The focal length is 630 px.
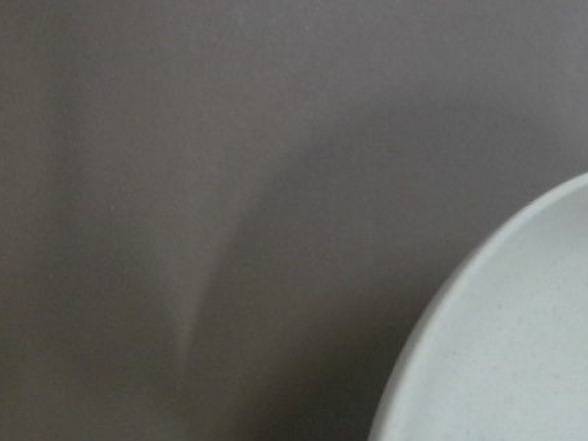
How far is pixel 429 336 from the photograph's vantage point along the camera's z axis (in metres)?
0.160

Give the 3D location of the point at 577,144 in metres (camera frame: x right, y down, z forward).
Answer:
(0.107, -0.029, 0.236)

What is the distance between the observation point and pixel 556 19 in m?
0.230

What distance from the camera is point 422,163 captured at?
203mm

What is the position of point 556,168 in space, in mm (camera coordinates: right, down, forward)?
(97, -19, 231)

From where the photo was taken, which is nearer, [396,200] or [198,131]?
[198,131]

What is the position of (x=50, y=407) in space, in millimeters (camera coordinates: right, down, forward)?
(-59, 46, 155)

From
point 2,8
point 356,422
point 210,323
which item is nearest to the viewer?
point 2,8

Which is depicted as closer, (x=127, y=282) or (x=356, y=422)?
(x=127, y=282)

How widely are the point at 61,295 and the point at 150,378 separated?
0.031 meters

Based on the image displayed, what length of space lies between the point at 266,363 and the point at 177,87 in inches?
3.16

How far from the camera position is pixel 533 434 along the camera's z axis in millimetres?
188

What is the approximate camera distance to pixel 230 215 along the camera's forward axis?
174mm

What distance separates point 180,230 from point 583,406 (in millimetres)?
137

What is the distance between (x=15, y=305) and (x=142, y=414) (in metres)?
0.043

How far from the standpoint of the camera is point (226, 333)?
0.571 feet

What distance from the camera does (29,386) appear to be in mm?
153

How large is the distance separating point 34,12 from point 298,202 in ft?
0.274

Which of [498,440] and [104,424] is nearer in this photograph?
[104,424]

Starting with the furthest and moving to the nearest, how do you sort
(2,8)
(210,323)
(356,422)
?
(356,422)
(210,323)
(2,8)

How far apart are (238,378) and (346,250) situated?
0.049 m

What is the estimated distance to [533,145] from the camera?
225 millimetres

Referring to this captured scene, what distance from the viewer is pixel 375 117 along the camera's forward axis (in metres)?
0.195
